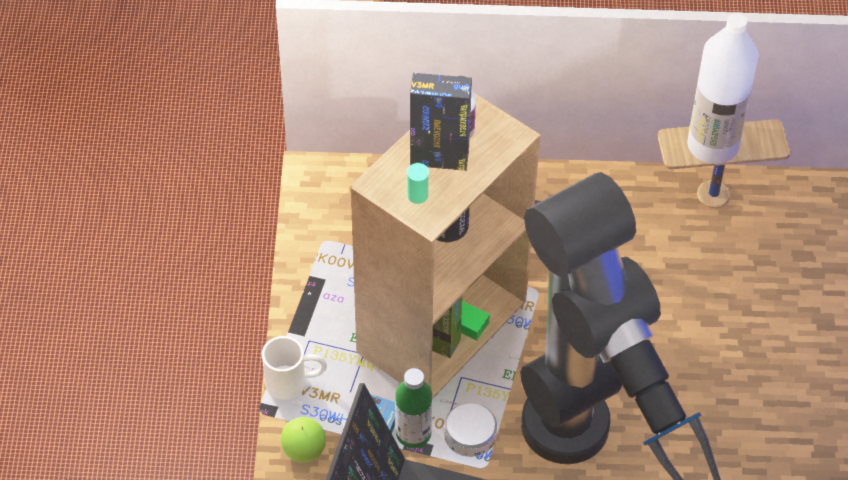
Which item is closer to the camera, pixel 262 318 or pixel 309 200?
pixel 309 200

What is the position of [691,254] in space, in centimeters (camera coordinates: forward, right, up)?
(357.0, 46.0, -2.5)

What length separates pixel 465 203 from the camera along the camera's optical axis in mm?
3066

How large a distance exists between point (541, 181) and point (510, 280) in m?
0.25

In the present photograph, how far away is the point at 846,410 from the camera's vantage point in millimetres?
3390

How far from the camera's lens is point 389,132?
3.83 metres

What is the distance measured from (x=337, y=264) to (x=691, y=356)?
0.62 meters

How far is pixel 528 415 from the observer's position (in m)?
3.34

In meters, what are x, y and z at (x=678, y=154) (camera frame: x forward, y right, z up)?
(3.508, 0.430, 0.144)

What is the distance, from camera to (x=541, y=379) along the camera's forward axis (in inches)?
125.60

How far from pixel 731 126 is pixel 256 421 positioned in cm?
133.3

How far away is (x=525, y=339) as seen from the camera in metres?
3.47

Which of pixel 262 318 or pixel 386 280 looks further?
pixel 262 318

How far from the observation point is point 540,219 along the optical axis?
2906 mm

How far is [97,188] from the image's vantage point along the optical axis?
4627 millimetres

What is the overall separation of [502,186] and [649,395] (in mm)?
476

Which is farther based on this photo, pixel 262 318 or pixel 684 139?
pixel 262 318
